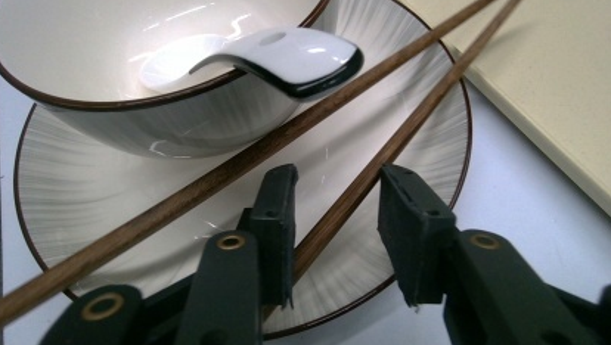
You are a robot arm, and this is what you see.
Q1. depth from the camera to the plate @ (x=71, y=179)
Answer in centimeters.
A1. 13.5 centimeters

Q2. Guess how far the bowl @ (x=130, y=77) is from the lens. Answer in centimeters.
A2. 13.5 centimeters

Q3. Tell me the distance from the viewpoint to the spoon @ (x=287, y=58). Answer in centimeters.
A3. 6.1 centimeters

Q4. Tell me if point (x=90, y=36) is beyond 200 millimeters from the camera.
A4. Nope

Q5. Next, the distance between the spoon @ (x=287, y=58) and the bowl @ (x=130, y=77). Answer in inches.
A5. 4.1 inches

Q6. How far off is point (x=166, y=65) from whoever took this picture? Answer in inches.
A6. 5.6 inches

